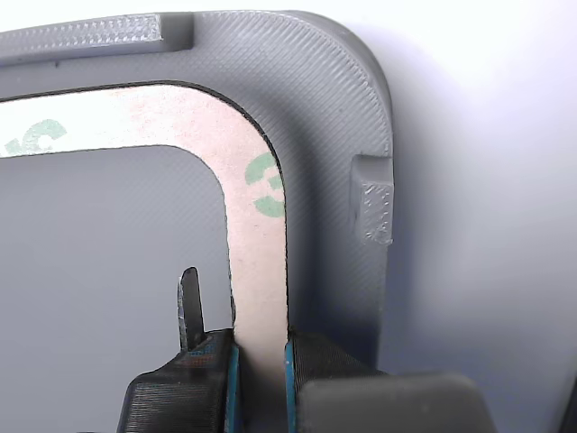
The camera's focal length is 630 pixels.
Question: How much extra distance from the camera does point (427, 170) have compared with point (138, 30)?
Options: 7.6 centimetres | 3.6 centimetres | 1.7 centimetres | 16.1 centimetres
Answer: 7.6 centimetres

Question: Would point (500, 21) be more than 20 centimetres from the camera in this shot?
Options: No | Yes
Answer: No

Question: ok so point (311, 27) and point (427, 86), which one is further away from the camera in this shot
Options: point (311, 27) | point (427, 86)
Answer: point (427, 86)

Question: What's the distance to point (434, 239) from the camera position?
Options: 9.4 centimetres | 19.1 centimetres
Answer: 19.1 centimetres

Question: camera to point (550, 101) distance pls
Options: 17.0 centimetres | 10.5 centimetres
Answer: 17.0 centimetres

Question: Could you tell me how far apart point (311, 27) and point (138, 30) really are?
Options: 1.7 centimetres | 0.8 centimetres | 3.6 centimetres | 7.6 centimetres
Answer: 3.6 centimetres

